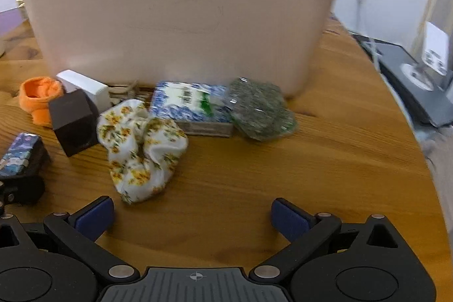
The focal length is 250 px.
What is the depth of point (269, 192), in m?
0.163
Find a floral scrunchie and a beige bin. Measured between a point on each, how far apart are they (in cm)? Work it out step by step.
Floral scrunchie: pixel (141, 149), depth ≈ 15.7 cm
Beige bin: pixel (178, 23), depth ≈ 16.9 cm
Offset in the image plane ≈ 9.6 cm
Depth offset = 16.9 - 15.7 = 1.2 cm
Total distance = √(offset in the image plane² + depth offset²) = √(9.6² + 1.2²) = 9.7 cm
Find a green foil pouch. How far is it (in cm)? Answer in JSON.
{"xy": [260, 109], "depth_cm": 18.0}
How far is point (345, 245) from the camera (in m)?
0.077
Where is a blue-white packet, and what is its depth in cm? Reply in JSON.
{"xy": [191, 106], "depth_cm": 18.7}
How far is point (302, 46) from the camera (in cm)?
18.2
